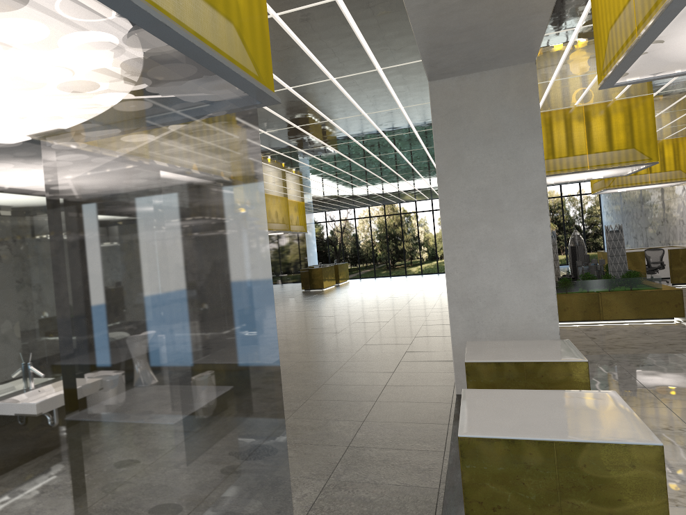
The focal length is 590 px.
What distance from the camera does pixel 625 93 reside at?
16966mm

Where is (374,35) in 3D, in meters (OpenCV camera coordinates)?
(0.47, -3.44, 9.59)

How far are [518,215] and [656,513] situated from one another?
6.48 metres

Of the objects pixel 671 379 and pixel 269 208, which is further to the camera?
pixel 269 208

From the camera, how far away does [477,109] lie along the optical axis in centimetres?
1068

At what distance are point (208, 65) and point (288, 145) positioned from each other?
14.6 m

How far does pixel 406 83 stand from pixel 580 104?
6.86 meters

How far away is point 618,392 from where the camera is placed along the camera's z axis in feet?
35.0

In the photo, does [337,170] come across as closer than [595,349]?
No

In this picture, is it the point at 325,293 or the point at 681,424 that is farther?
the point at 325,293

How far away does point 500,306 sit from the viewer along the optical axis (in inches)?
422

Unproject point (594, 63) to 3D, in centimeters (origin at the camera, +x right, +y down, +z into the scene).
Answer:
(488, -387, 1343)

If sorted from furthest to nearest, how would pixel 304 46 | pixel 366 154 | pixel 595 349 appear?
pixel 366 154 → pixel 595 349 → pixel 304 46

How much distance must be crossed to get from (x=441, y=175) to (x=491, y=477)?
6740 mm

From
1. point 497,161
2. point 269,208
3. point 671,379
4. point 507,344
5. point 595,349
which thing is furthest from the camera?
point 269,208

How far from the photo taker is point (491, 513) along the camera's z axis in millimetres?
4850

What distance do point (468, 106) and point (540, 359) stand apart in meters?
4.78

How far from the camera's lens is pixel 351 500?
6443 millimetres

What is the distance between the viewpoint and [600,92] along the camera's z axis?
648 inches

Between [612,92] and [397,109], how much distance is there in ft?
17.5

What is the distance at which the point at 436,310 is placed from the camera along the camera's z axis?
24.1 metres

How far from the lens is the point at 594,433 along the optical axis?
487 cm

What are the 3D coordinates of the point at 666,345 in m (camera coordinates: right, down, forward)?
(6.67, 1.88, 14.59)
